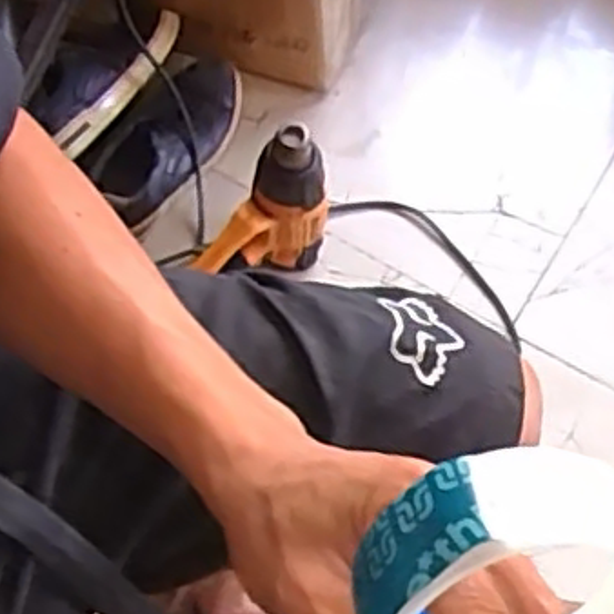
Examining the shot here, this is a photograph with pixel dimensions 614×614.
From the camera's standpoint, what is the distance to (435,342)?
0.580 meters

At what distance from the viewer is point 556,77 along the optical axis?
54.86 inches

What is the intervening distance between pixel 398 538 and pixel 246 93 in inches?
43.58

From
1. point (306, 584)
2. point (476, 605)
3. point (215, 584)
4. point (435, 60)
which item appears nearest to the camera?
point (476, 605)

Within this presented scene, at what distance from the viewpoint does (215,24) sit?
1.253m

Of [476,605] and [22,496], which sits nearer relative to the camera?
[476,605]

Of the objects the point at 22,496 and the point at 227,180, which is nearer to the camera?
the point at 22,496

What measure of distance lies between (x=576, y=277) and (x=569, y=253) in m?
0.033

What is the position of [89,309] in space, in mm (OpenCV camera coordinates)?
(-87, 1, 417)

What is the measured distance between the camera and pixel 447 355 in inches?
22.95

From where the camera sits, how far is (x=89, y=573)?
56.3cm

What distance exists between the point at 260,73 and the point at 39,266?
92.3 centimetres

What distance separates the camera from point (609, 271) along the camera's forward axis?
1209 millimetres

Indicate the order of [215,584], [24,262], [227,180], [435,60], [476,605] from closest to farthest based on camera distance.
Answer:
[476,605] → [24,262] → [215,584] → [227,180] → [435,60]

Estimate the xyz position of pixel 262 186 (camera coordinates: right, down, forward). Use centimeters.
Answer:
(-4.4, -12.0, 102.5)

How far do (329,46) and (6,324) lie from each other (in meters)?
0.859

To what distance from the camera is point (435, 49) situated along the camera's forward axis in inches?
55.81

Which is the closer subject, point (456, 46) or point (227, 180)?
point (227, 180)

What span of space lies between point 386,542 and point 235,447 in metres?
0.117

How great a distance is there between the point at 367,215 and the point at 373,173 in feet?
0.227

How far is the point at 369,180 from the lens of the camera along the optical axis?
125.7 centimetres

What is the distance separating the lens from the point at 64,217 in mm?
435

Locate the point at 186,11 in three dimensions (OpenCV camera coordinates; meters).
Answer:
(-0.147, -0.360, 1.255)
